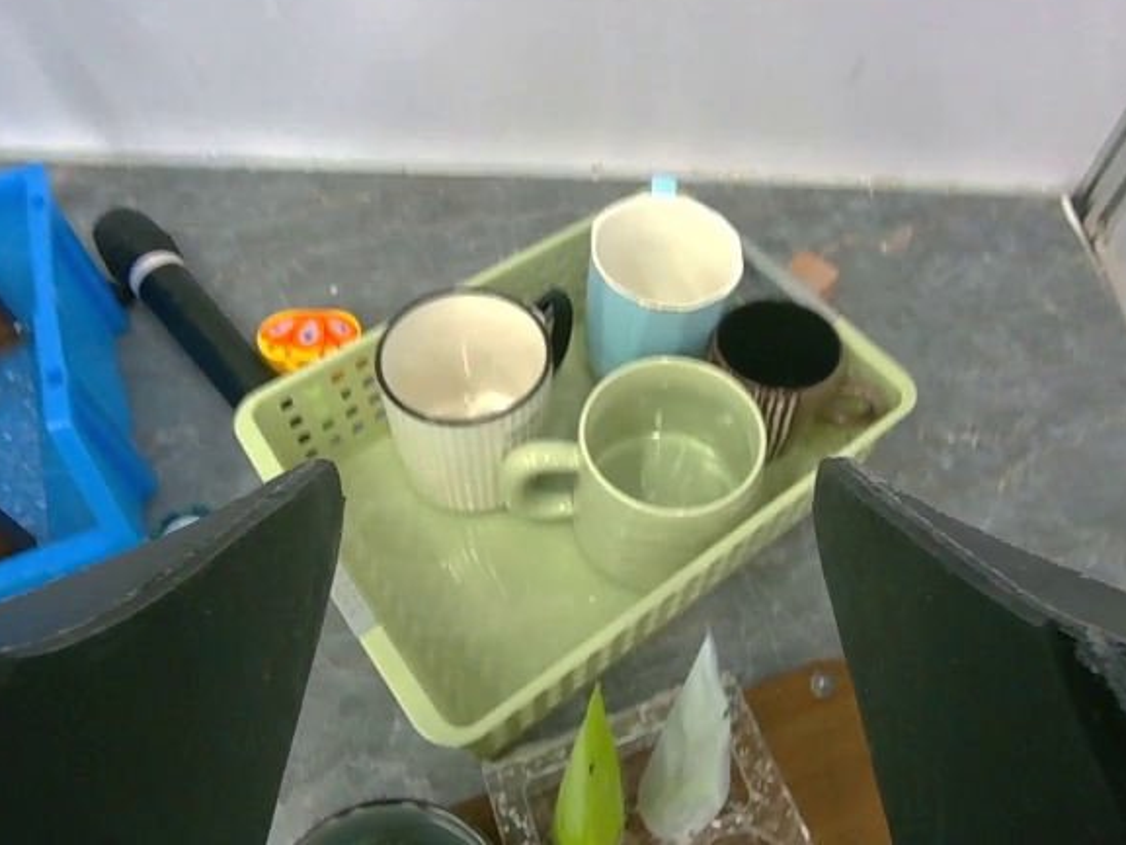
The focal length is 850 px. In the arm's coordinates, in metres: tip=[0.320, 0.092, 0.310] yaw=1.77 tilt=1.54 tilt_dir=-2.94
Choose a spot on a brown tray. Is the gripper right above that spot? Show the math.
Brown tray: pixel (804, 709)
Where the gripper would land: (581, 698)
Error right in the image ≈ 0.104 m
Error up in the image ≈ 0.038 m
Image right, in the arm's axes = (cos(yaw), sin(yaw)) = (cos(1.77), sin(1.77)) = (-0.198, 0.980)
Image up, in the arm's axes = (-sin(yaw), cos(yaw)) = (-0.980, -0.198)
Move = error right × image right + error up × image up = 0.104 × (-0.198, 0.980) + 0.038 × (-0.980, -0.198) = (-0.058, 0.094) m
Target = tip + move = (0.320, 0.092) + (-0.058, 0.094) = (0.262, 0.186) m
Length of the move = √((-0.058)² + 0.094²) = 0.110 m
Lined up (within 0.02 m)? 0.110 ≥ 0.02, so no
